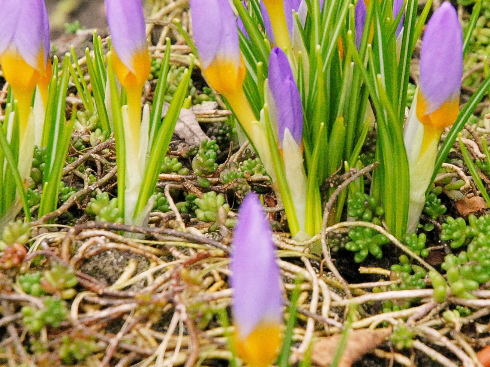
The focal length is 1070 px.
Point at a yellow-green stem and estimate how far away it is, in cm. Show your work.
Location: (279, 24)
Endpoints: (273, 2), (286, 52)
Span in the image = sqrt((286 - 273)**2 + (52 - 2)**2) = 52 px
Physical span ~ 1.7 cm
Depth = focal length * physical span / span in the image = 1070 * 1.7 / 52 = 35.0 cm
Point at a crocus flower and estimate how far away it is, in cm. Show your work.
Location: (434, 101)
Endpoints: (409, 231), (449, 4)
Span in the image = sqrt((449 - 409)**2 + (231 - 4)**2) = 230 px
Physical span ~ 7.0 cm
Depth = focal length * physical span / span in the image = 1070 * 7.0 / 230 = 32.6 cm
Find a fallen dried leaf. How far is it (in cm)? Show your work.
Location: (187, 126)
Endpoints: (167, 102), (200, 143)
Span in the image = sqrt((200 - 167)**2 + (143 - 102)**2) = 53 px
Physical span ~ 2.0 cm
Depth = focal length * physical span / span in the image = 1070 * 2.0 / 53 = 40.4 cm
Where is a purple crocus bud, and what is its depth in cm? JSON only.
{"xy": [255, 288], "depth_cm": 26.6}
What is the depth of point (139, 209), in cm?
34.4
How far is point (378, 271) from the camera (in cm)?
34.9
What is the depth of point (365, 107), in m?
0.362
